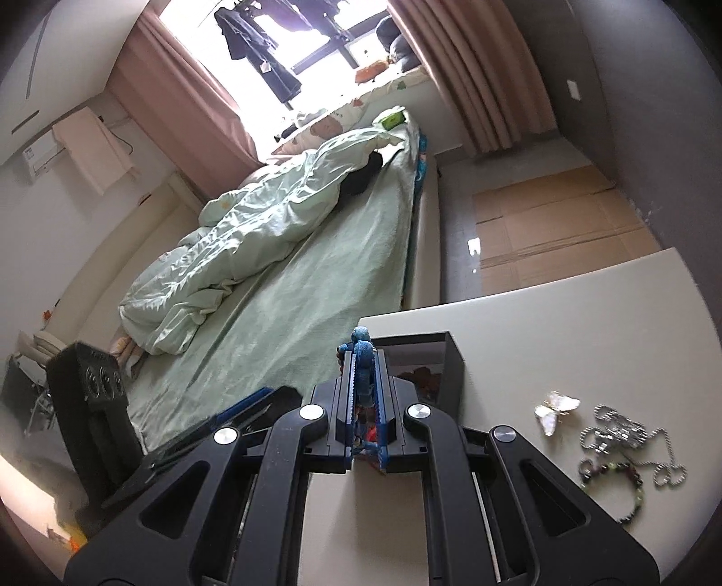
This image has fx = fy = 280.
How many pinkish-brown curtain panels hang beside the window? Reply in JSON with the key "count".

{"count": 2}

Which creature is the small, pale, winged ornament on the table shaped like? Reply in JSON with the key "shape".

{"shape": "butterfly"}

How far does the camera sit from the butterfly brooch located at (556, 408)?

roughly 17.4 centimetres

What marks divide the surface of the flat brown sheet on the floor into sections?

Straight fold lines

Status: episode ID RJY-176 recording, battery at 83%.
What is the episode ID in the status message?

The episode ID is RJY-176.

